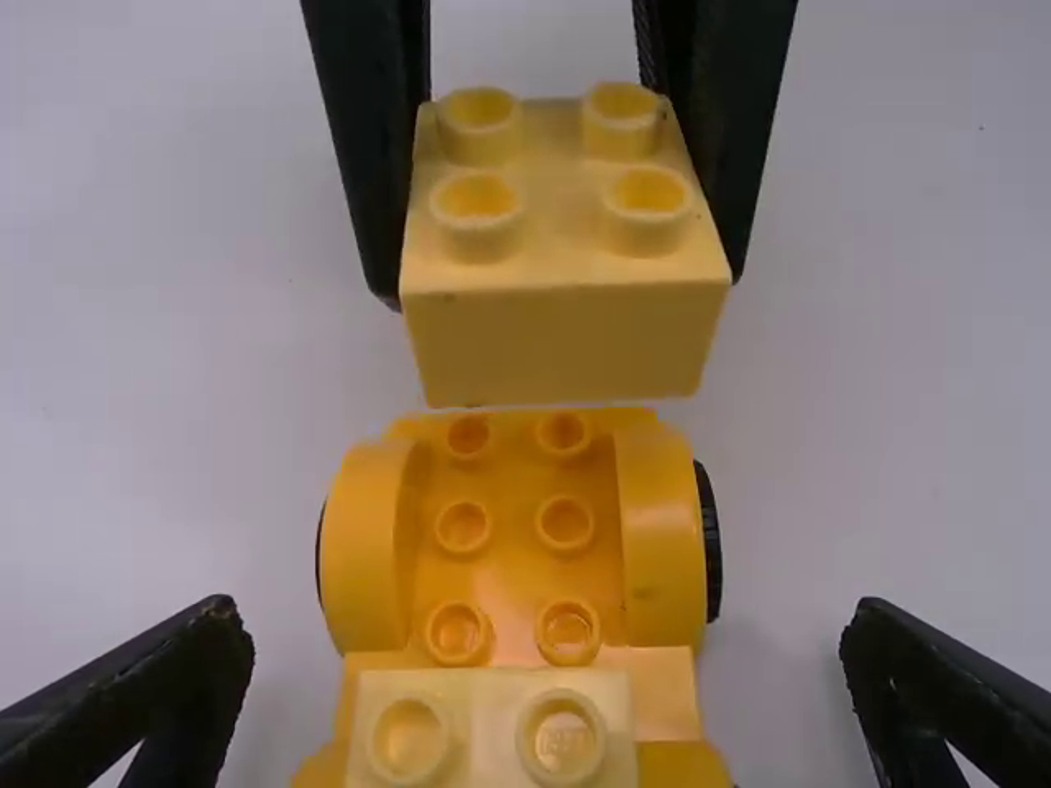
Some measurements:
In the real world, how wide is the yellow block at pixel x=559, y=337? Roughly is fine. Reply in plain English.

The yellow block at pixel x=559, y=337 is roughly 3 centimetres across.

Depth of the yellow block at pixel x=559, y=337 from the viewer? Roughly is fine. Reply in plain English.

Looking through the camera, the yellow block at pixel x=559, y=337 is about 7 centimetres away.

